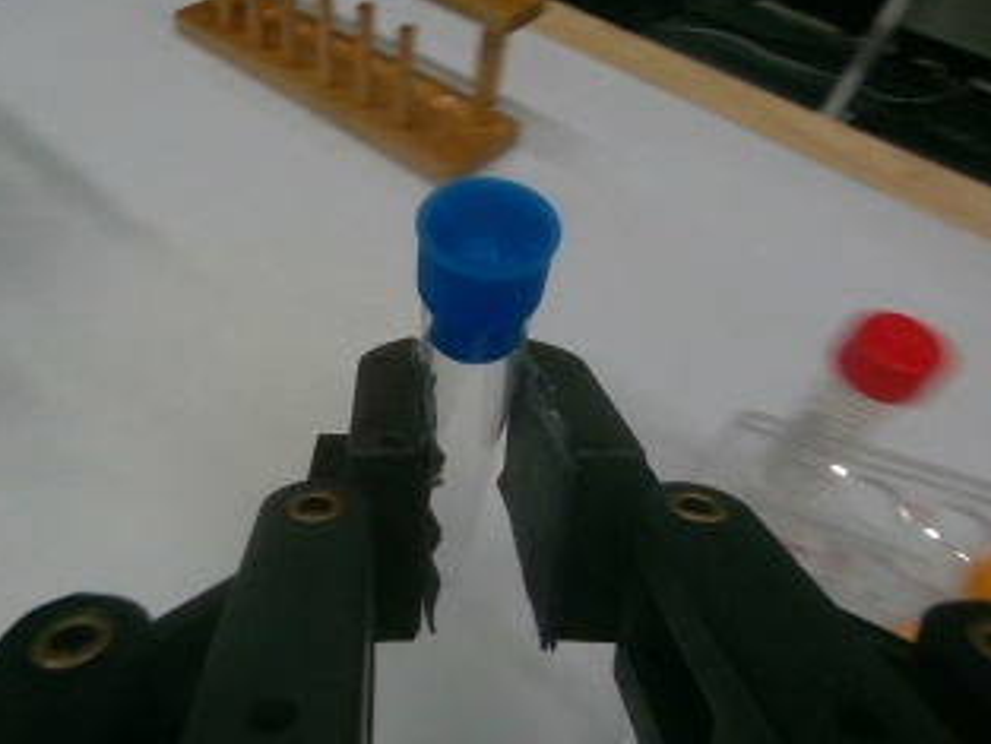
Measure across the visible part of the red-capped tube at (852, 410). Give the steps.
Real span ≈ 5.6 cm
Endpoints: (790, 493), (919, 321)
Span in pixels = √((919 - 790)² + (493 - 321)²) = 215 px
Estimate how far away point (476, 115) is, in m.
0.391
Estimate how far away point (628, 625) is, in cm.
7.4
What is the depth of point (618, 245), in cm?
36.0
